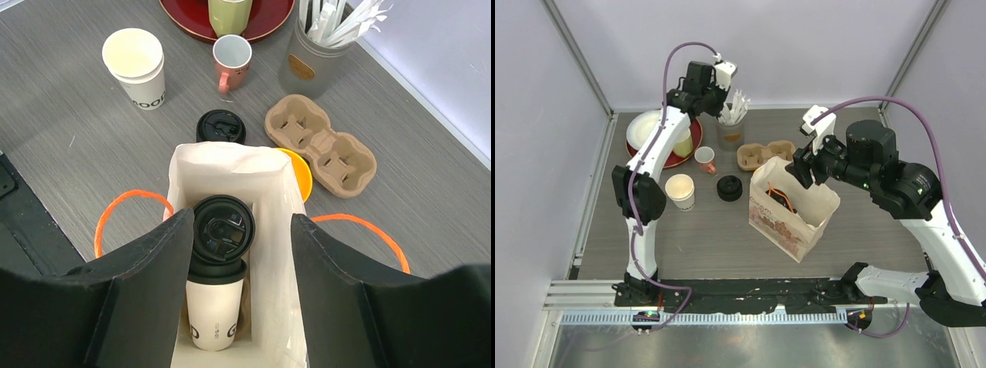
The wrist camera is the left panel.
How far is it, along the gripper's heading, from the fingertips to the white paper bag at (x=230, y=165), in cm? Just the number. -> 12.7
Would you need to slide right to line up with the white paper bag at (x=230, y=165)? Reply YES or NO. -> NO.
